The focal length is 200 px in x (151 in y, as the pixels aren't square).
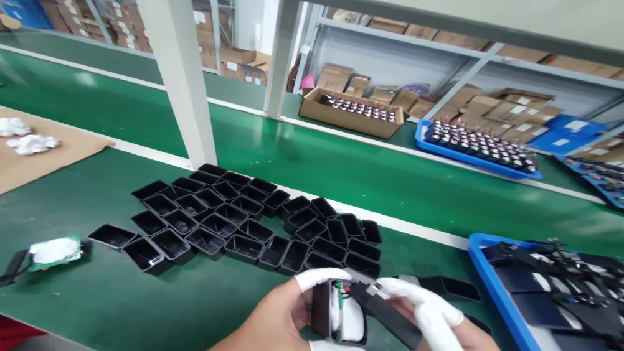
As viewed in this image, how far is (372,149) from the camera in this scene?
2.622 ft

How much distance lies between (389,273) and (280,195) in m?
0.274

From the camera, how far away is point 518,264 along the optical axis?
15.04 inches

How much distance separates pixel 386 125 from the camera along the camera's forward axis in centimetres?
80.8

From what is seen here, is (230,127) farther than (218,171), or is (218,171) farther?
(230,127)

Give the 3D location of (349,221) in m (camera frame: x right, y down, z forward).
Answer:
(0.070, 0.117, 0.382)

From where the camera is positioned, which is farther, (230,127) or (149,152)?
(230,127)

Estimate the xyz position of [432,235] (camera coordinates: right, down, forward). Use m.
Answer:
(0.266, 0.180, 0.468)

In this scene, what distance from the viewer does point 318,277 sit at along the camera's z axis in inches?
7.36

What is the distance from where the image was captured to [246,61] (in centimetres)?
255.5

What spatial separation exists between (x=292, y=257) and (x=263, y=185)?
0.615 feet

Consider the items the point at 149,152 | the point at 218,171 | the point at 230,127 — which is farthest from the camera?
the point at 230,127

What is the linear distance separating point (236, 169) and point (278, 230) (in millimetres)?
237

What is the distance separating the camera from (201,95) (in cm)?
29.1

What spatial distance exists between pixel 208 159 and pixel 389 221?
0.442 m

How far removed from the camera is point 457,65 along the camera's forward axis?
2747mm

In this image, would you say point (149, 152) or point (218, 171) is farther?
point (149, 152)

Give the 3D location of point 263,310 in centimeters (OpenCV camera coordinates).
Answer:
(-4.3, 15.9, 16.4)

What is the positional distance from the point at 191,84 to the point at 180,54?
0.045 m

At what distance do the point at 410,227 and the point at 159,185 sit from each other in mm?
534

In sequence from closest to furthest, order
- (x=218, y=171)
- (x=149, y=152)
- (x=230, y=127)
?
1. (x=218, y=171)
2. (x=149, y=152)
3. (x=230, y=127)

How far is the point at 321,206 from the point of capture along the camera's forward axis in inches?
15.28

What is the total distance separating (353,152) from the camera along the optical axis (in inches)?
29.60
